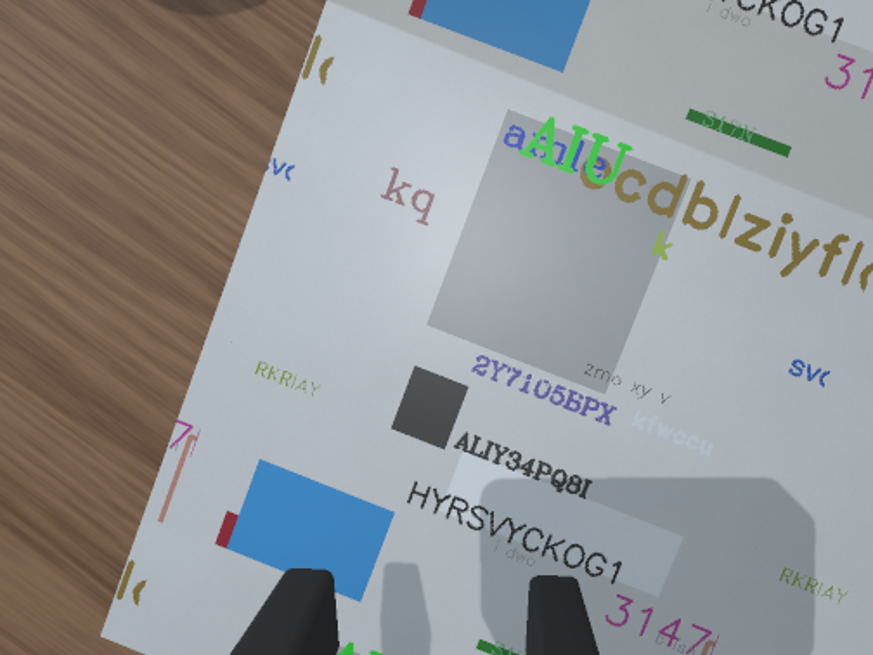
Question: Which way is pixel (757, 23) from the gripper, left or right?
Answer: Right!

Question: For a student exercise: find the displacement, in the gripper frame, from the fingertips to the sheet of paper at (645, 368). (Unit: metres) Round it.
Answer: The sheet of paper at (645, 368) is 0.05 m right, 0.02 m up and 0.05 m forward.

Question: Which way should the end effector shift to line up with pixel (681, 110), left or right?
Answer: It's right for pixel (681, 110).

Question: If the hand keeps moving straight where it points, how far until the fingertips are level with pixel (681, 110) (metres)? Round it.
Answer: Roughly 0.07 m ahead of the tips.

Question: What forward advance puts the fingertips level with pixel (757, 23) (metres)? Round it.
Answer: Roughly 0.08 m.

